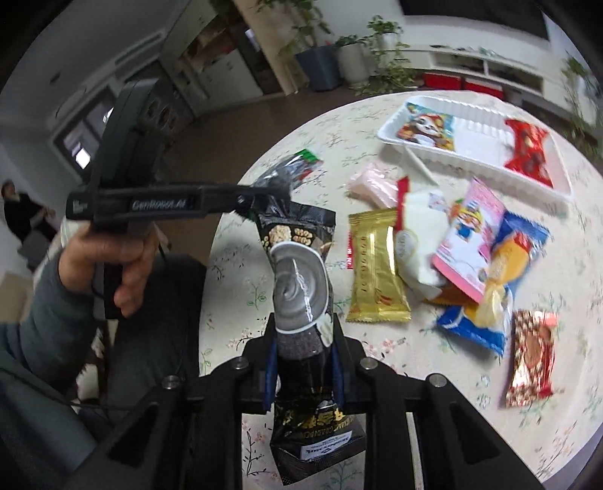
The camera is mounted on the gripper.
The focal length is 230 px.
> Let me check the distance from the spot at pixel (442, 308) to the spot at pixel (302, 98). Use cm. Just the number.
270.1
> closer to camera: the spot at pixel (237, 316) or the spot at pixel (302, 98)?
spot at pixel (237, 316)
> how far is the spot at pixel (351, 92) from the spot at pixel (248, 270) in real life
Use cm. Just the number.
230.2
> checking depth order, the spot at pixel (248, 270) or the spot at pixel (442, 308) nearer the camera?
spot at pixel (442, 308)
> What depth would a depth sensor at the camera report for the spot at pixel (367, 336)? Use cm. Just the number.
16.2
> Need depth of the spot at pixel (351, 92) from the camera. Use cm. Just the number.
175.8
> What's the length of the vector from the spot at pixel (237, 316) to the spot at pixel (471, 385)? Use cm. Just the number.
20.8
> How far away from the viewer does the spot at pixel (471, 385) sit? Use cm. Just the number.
11.0
